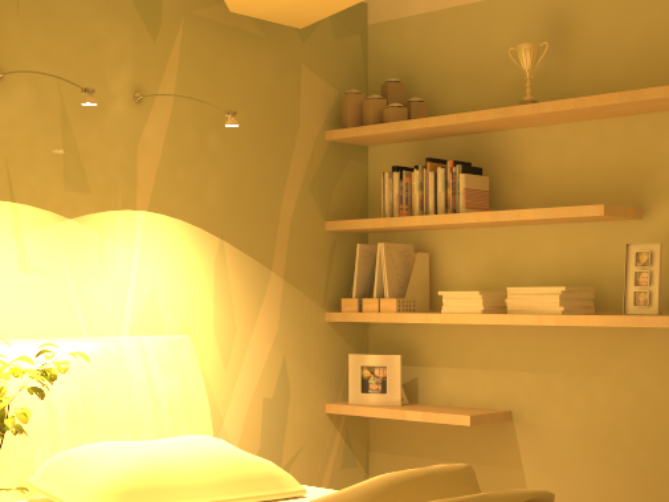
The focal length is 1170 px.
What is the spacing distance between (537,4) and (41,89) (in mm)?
2071

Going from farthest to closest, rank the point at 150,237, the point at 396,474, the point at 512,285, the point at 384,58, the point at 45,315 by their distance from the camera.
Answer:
1. the point at 384,58
2. the point at 512,285
3. the point at 150,237
4. the point at 45,315
5. the point at 396,474

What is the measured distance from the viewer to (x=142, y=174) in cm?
440

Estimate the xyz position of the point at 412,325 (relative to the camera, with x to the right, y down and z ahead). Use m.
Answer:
(0.34, 0.33, 5.24)

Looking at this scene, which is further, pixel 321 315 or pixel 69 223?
pixel 321 315

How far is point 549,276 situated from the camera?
15.8ft

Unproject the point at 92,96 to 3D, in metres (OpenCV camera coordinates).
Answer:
(-0.75, -0.48, 3.59)

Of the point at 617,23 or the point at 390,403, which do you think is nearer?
the point at 617,23

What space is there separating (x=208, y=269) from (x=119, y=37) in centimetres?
97

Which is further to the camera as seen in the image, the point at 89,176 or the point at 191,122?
the point at 191,122

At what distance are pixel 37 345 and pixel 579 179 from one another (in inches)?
87.0

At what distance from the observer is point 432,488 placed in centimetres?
356

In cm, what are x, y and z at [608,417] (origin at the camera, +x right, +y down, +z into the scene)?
(105, 64, 462)

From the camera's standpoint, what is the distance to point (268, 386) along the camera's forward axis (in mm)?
4886

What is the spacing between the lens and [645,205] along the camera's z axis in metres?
4.55

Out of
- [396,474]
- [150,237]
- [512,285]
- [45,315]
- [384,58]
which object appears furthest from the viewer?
[384,58]

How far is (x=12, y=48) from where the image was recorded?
397cm

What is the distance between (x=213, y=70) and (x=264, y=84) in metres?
0.29

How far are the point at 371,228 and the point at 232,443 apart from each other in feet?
3.58

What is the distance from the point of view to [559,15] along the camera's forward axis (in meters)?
4.81

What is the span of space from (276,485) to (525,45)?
2.05m

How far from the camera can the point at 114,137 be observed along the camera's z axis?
14.1ft

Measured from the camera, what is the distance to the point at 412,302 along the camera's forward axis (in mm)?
5043
